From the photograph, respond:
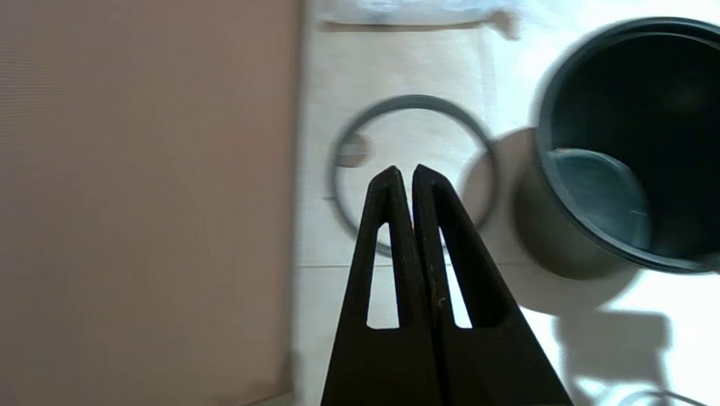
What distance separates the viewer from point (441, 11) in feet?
2.642

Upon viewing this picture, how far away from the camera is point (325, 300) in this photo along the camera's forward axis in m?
0.695

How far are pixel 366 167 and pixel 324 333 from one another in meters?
0.261

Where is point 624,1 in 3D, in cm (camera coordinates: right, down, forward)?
(44.5, -33.9, 79.7)

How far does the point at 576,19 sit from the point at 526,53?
100 mm

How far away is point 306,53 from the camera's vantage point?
0.842 metres

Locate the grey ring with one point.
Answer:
(408, 101)

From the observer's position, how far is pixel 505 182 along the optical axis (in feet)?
2.426

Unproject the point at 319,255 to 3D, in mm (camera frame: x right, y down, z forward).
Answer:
(-59, 77, 712)

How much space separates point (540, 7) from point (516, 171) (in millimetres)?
302

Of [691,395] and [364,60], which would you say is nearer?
[691,395]

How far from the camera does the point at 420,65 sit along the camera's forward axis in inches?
32.42

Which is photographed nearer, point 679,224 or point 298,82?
point 679,224

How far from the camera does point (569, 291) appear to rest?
26.85 inches

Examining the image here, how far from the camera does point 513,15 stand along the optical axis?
794mm

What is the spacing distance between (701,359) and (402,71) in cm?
61.3

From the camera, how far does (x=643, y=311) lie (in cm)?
66.3
